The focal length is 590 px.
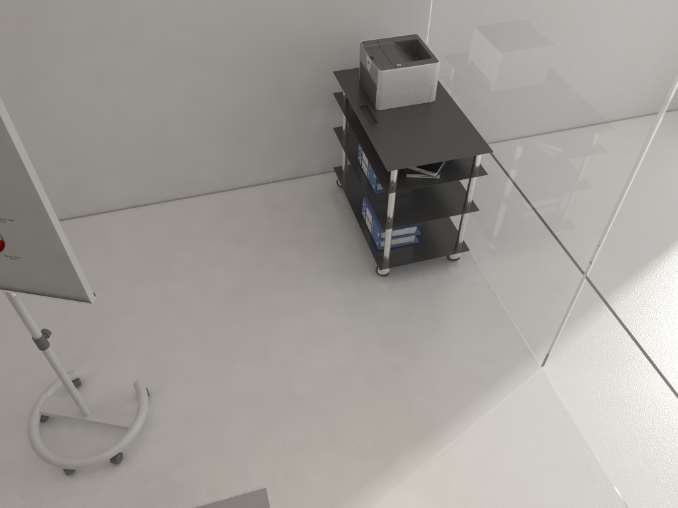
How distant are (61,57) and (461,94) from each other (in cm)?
219

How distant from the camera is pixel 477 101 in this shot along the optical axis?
317 centimetres

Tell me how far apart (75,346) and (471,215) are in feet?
7.76

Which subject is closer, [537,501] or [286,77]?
[537,501]

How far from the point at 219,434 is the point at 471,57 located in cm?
233

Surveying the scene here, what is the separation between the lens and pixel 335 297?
3404 mm

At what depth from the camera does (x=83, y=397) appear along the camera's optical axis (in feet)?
9.70

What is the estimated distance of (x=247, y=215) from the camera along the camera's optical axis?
12.7 ft

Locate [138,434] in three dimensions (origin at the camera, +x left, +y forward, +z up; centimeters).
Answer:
(97, 282, -87)

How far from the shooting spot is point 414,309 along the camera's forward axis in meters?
3.35

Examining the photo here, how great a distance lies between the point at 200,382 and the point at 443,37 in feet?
7.76

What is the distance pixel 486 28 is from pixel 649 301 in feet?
5.09

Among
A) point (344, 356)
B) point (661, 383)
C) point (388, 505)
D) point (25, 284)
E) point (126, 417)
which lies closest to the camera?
point (25, 284)

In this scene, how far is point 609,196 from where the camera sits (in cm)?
228

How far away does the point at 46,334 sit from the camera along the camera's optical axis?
2357mm

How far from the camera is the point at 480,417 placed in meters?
2.89

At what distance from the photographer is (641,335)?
226 centimetres

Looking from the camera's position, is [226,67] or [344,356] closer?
[344,356]

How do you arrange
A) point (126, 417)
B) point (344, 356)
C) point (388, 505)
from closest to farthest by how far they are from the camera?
point (388, 505)
point (126, 417)
point (344, 356)

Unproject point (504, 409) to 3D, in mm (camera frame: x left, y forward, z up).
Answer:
(-821, 2916, -774)

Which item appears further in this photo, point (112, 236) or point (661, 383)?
point (112, 236)

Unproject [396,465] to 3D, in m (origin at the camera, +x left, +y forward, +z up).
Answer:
(-0.27, 2.72, -0.98)

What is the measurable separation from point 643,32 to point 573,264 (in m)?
1.03
